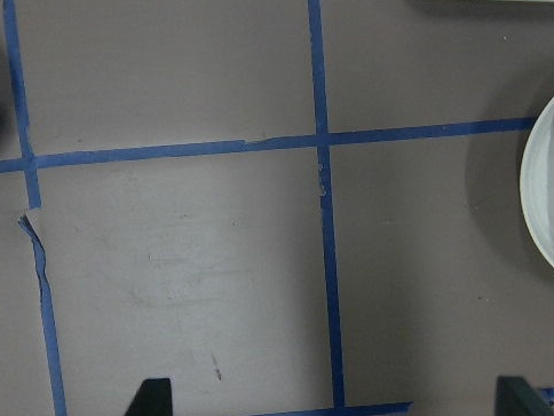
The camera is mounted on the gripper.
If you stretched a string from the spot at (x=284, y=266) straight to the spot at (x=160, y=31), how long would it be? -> 8.5 in.
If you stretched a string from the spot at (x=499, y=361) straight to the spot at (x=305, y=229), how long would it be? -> 8.2 in.
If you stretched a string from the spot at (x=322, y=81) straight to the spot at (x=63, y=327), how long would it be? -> 11.8 in.
